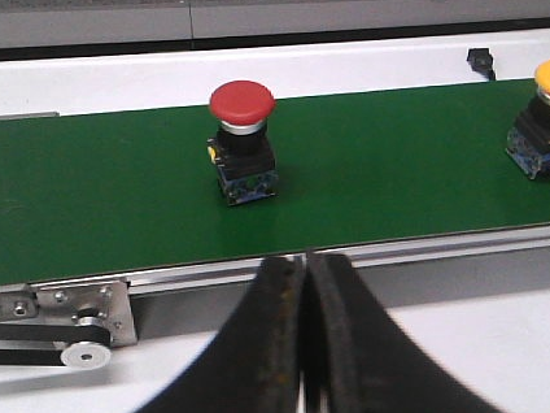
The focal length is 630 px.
1. I'm trying to figure out if point (275, 75) or point (337, 400) is closer to the camera. Which?
point (337, 400)
2. Depth-wise, which is further back, point (513, 118) or point (247, 64)?
point (247, 64)
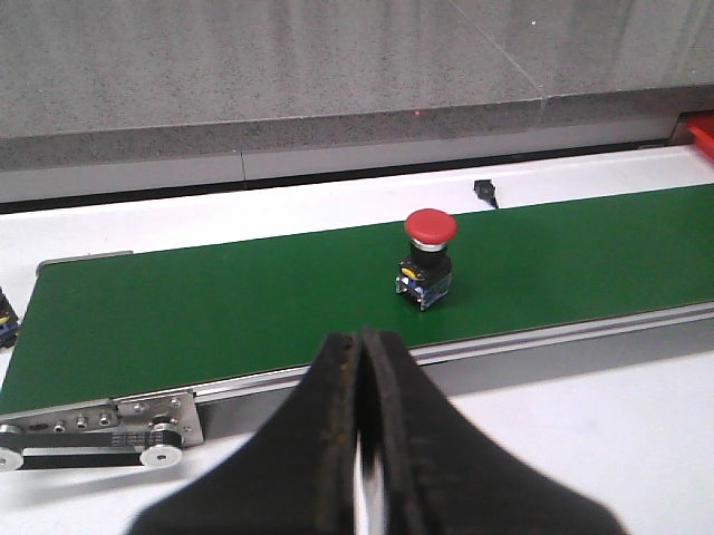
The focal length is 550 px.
3. I'm trying to figure out if point (394, 177) or point (372, 19) is closer to the camera. Which?
point (394, 177)
4. Depth-wise, which is further back, point (42, 188) or point (633, 126)?
point (633, 126)
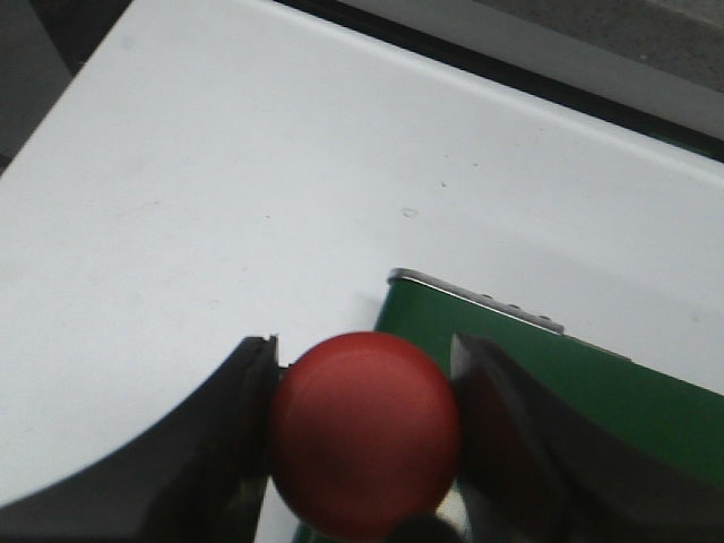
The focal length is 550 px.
5. I'm trying to figure out if point (556, 458) or point (34, 227) is closer to the camera. Which?
point (556, 458)
6. Depth-wise, which is further back, point (606, 481) or point (562, 180)?
point (562, 180)
